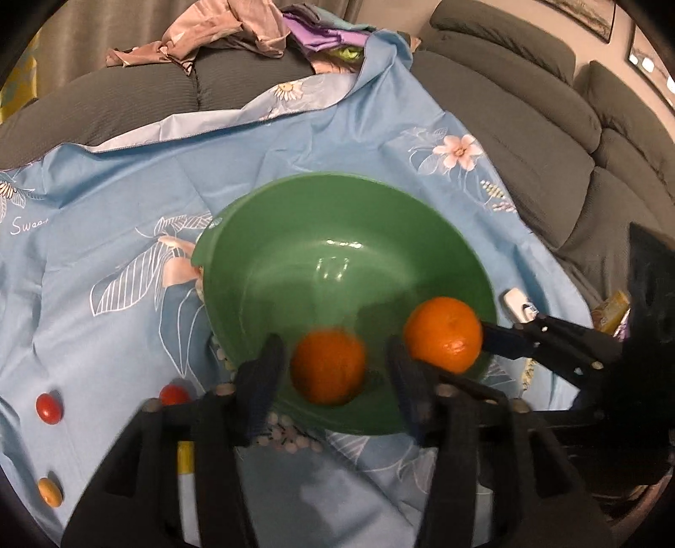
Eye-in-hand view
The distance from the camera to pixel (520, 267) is thirty-four centimetres.
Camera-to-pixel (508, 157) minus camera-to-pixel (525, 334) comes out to thirty-seven centimetres.
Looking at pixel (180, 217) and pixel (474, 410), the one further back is pixel (180, 217).
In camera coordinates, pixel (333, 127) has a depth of forty-six centimetres.
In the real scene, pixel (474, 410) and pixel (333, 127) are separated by fifty-three centimetres, point to point.
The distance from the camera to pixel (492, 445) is six centimetres.
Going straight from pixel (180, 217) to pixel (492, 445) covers thirty-two centimetres.
